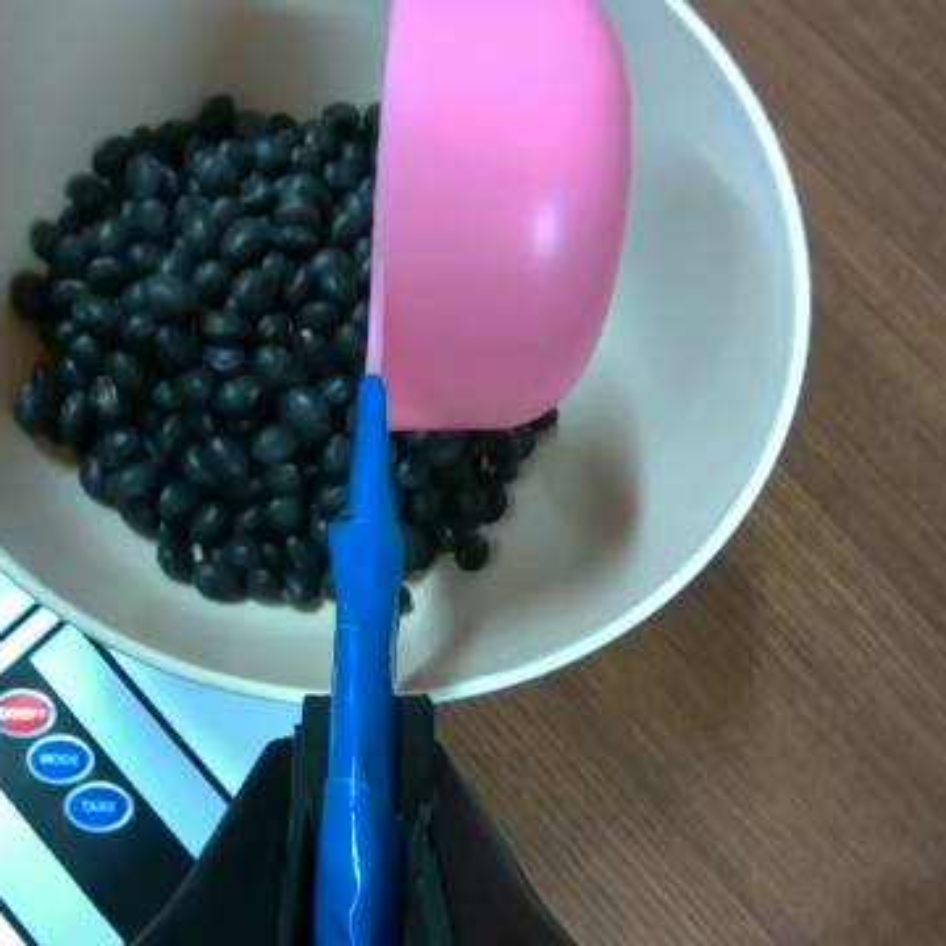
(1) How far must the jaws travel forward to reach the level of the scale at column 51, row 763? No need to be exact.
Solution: 3 inches
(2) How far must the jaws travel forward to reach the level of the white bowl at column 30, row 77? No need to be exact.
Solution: 5 inches
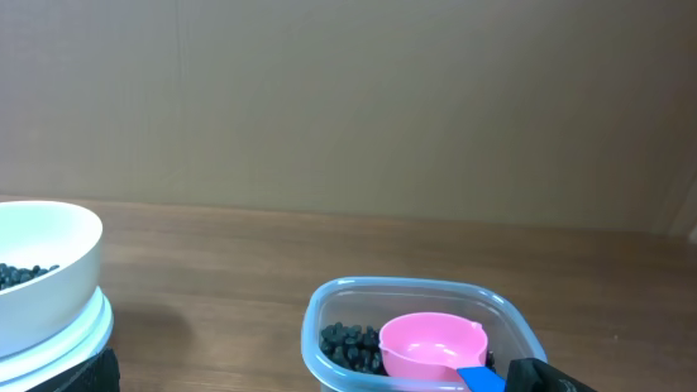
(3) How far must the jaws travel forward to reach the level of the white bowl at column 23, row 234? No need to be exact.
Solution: 10 inches
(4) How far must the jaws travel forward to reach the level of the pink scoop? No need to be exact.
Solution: 7 inches
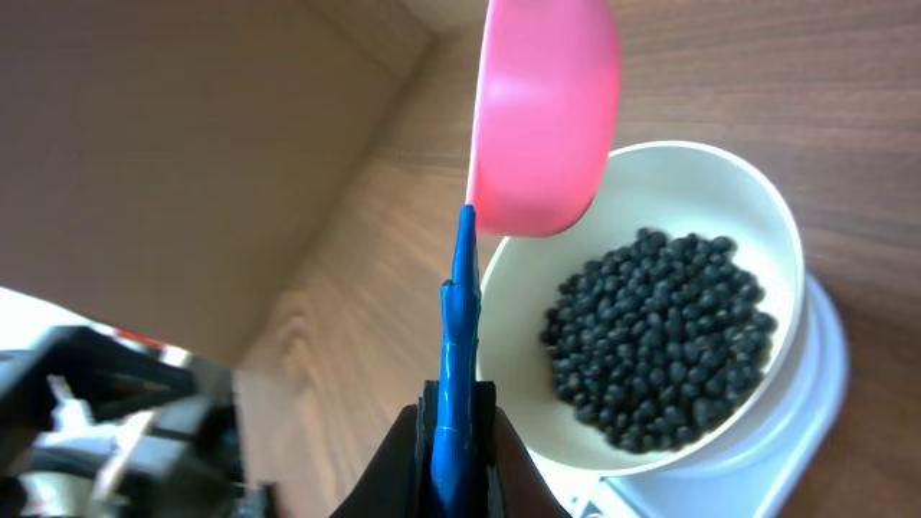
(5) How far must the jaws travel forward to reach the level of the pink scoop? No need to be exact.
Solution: 2 inches
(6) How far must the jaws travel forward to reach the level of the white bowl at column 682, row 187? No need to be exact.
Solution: 7 inches
